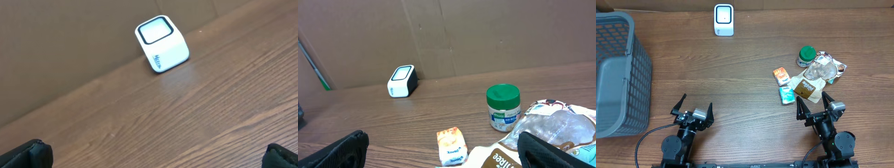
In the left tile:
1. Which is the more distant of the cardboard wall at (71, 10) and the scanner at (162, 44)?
the cardboard wall
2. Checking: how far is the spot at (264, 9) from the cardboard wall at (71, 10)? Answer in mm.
about 473 mm
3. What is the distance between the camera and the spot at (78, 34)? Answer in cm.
about 58 cm
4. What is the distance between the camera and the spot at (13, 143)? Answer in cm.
about 52 cm
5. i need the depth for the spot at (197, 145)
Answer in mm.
about 301 mm
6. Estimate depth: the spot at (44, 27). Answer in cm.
about 56 cm
